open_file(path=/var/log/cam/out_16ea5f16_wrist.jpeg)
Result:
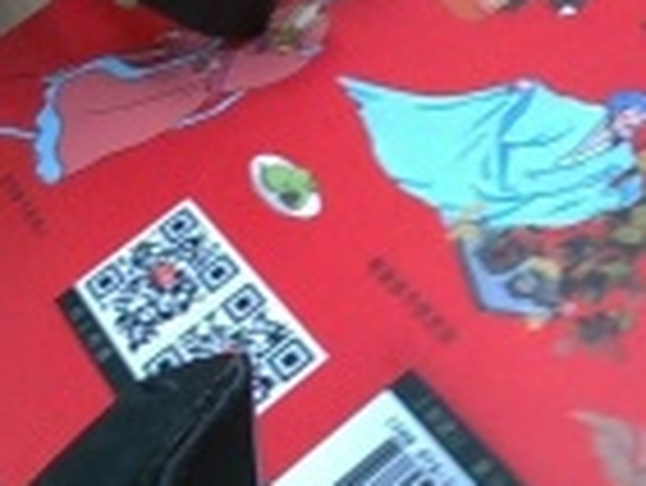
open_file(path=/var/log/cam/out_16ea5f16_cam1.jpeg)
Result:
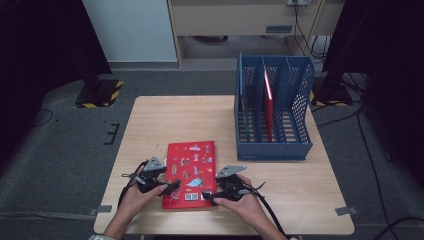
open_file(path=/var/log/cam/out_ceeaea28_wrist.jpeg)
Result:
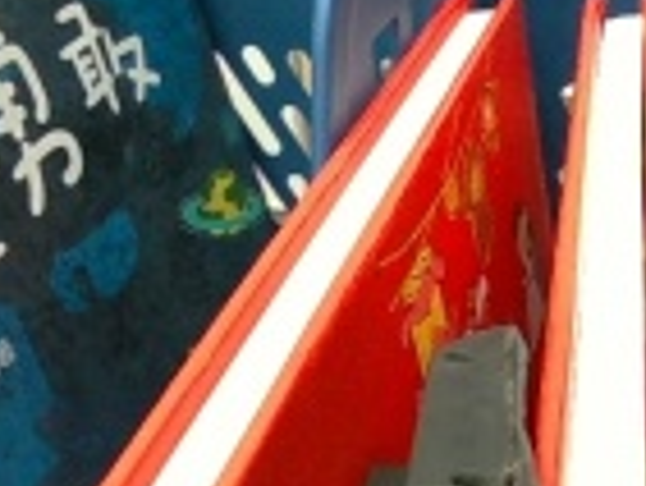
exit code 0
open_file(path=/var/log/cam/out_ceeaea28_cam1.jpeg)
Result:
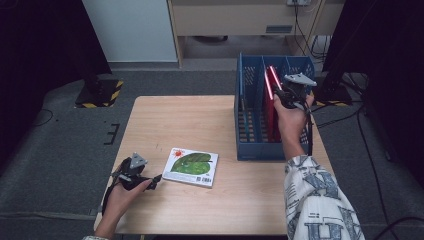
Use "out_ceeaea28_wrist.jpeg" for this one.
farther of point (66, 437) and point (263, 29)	point (263, 29)
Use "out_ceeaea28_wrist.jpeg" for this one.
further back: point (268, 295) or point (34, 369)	point (34, 369)
